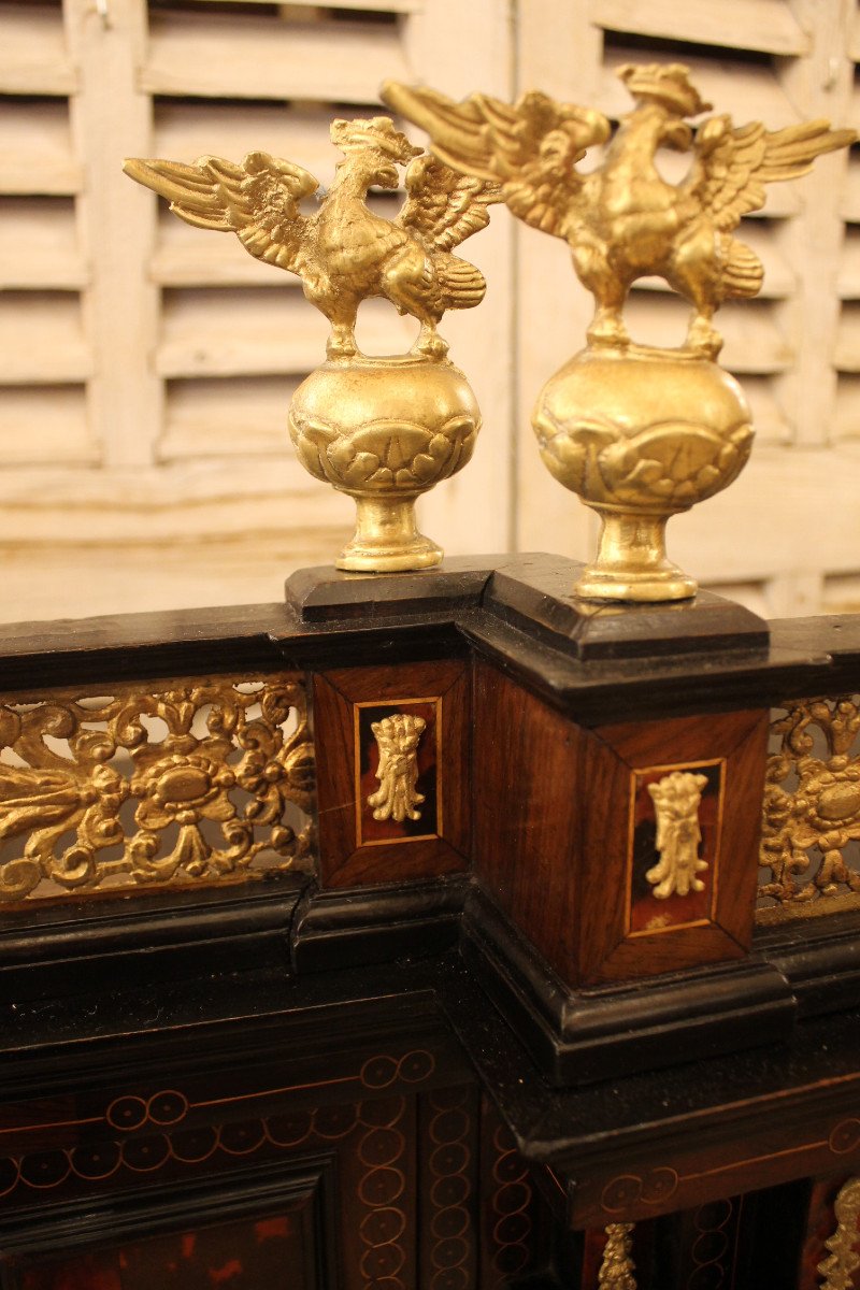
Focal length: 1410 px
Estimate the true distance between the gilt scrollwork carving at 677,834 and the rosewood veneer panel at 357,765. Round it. 13 centimetres
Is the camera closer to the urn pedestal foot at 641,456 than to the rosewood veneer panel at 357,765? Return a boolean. true
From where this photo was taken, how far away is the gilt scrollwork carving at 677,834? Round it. 47 centimetres
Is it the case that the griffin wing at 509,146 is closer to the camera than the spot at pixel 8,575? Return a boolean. true
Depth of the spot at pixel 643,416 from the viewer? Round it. 46 centimetres
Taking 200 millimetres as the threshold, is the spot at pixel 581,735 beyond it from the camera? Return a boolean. true
